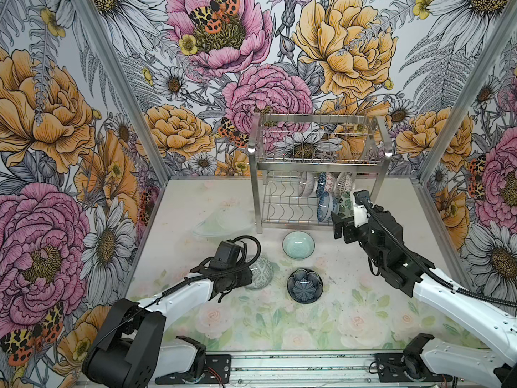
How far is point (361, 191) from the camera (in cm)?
66.8
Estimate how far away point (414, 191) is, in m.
1.193
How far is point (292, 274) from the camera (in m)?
0.878
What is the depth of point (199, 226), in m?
1.065
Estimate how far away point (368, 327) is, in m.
0.831
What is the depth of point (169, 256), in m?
0.977
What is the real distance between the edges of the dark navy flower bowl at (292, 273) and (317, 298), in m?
0.113
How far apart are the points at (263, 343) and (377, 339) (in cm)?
34.0
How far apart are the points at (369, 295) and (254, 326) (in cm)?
38.5
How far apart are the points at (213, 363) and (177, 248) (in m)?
0.423
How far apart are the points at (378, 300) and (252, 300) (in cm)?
40.9
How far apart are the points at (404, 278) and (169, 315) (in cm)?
45.9
